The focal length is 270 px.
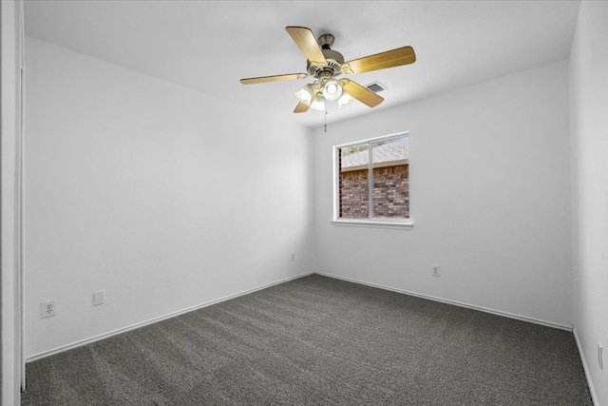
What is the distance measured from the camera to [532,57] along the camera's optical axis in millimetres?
2486

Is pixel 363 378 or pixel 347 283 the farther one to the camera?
pixel 347 283

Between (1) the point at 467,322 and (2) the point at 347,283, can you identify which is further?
(2) the point at 347,283

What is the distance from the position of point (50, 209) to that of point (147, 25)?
5.34ft

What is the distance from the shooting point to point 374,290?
12.3 ft

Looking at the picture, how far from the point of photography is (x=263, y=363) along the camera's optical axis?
80.5 inches

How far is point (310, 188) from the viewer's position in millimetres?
4652

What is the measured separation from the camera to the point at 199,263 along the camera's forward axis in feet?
10.4

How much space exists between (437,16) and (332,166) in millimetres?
2668

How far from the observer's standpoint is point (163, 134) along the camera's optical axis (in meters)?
2.88

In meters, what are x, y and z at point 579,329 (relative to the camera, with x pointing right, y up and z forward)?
(2.19, -1.00, 2.17)

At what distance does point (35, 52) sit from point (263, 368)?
2984mm

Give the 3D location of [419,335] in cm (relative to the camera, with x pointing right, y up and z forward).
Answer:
(105, -120, 248)

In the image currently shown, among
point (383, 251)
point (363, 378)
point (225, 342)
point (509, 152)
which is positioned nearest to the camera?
point (363, 378)

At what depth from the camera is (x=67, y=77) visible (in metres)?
2.29

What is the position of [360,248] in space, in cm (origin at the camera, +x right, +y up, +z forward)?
(84, -68, 406)

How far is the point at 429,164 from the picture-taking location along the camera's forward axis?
340 centimetres

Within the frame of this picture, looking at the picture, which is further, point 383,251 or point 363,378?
point 383,251

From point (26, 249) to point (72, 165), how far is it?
721mm

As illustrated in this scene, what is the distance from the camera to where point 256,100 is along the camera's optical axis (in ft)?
11.2

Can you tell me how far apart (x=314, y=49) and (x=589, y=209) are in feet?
6.69

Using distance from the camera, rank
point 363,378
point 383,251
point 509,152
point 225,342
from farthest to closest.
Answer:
point 383,251, point 509,152, point 225,342, point 363,378

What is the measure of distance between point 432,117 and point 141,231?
11.5 feet
